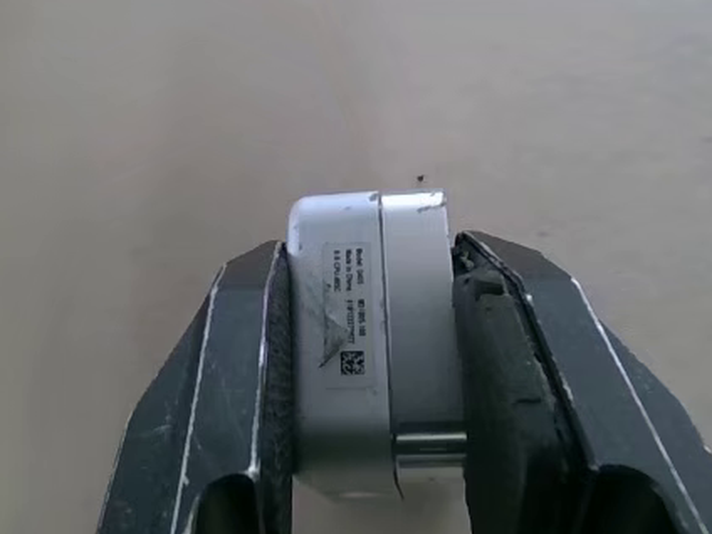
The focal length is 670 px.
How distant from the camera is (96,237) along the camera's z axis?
136 millimetres

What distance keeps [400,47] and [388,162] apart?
1.27 inches

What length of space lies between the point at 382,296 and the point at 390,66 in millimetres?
80

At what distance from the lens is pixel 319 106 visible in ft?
0.482

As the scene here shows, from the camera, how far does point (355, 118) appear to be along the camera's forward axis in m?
0.145

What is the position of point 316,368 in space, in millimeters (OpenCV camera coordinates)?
(-5, 12, 84)

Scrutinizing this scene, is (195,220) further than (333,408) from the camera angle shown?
Yes

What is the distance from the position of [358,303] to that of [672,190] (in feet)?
0.246

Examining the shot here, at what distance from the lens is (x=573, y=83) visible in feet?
0.469

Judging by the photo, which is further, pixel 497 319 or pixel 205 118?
pixel 205 118

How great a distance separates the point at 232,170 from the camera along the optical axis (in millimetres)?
141

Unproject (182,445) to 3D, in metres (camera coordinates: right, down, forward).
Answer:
(-0.016, 0.016, 0.061)

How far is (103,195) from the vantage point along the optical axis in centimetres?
14.1

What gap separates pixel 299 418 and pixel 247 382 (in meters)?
0.018

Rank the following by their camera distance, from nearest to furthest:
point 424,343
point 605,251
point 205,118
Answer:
point 424,343 → point 605,251 → point 205,118

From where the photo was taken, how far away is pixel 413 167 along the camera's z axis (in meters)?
0.137

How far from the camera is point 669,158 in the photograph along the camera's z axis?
0.132 metres

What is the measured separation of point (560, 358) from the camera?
6.7cm

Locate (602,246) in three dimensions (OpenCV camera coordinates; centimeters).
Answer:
(4.4, -0.4, 12.4)

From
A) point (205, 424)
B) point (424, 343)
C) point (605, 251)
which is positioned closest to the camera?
point (205, 424)

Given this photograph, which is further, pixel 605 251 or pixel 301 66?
pixel 301 66

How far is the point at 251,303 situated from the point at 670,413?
0.043 meters

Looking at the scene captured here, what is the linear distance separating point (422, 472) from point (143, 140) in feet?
0.330
